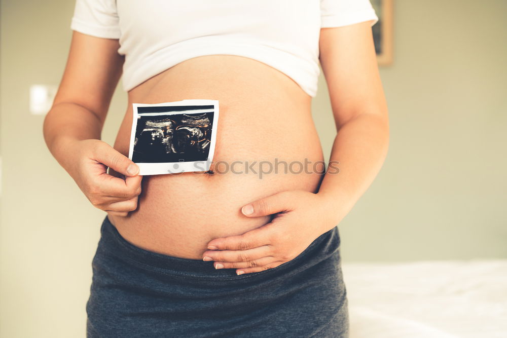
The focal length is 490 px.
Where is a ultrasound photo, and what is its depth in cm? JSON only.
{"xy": [173, 136], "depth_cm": 61.0}
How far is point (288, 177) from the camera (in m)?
0.650
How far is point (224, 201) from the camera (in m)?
0.625
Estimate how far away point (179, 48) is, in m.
0.689
